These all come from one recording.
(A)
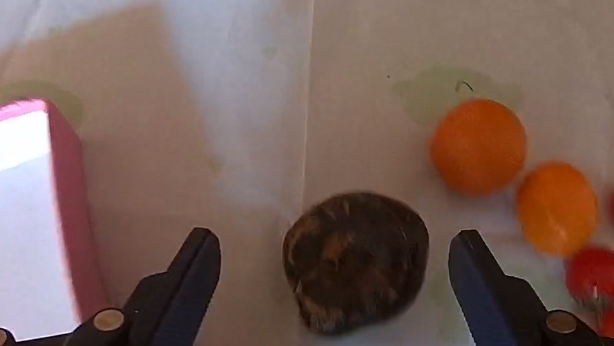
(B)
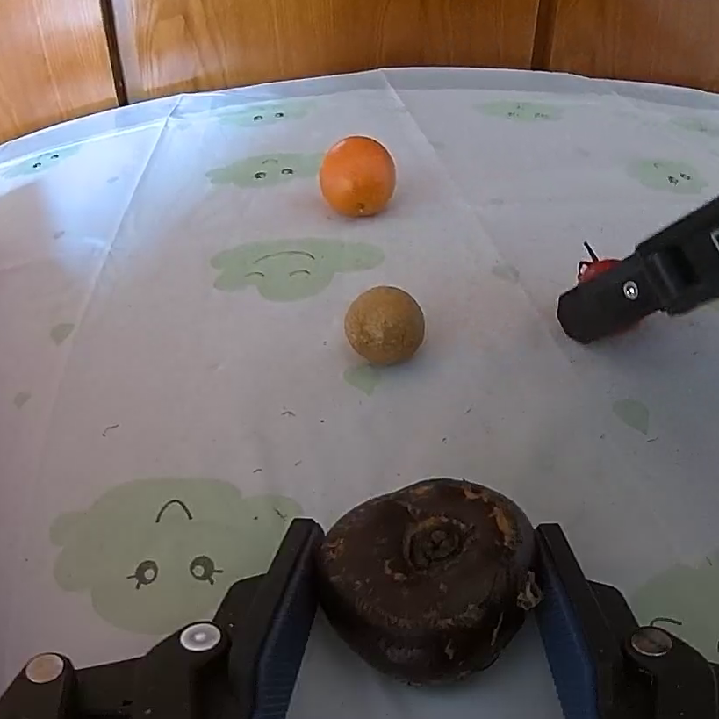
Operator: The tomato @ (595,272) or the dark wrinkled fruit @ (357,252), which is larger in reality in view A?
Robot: dark wrinkled fruit
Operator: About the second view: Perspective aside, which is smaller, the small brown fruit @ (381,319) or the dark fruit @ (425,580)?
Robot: small brown fruit
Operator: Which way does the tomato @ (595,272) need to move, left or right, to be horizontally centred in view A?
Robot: left
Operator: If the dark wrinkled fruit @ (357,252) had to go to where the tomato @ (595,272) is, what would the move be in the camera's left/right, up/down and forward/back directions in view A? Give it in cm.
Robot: 9.8 to the right; 2.0 down; 1.4 forward
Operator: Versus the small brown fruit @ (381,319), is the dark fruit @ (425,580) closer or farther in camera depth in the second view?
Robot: closer
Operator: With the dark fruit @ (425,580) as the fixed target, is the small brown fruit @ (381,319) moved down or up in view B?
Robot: down
